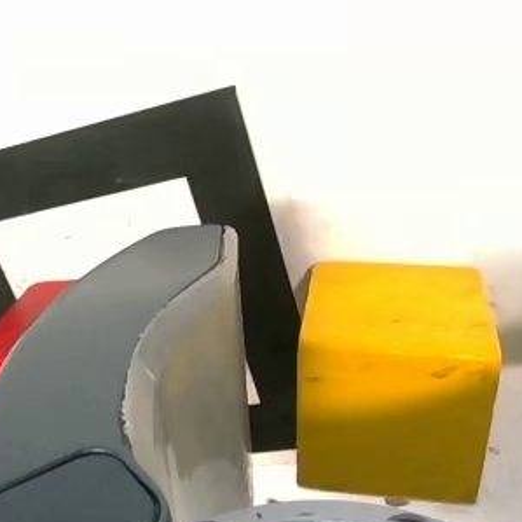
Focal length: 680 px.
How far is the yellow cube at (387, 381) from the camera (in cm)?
13.6
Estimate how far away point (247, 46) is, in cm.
15.1
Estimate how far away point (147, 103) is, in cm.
16.2
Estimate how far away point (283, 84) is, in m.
0.153
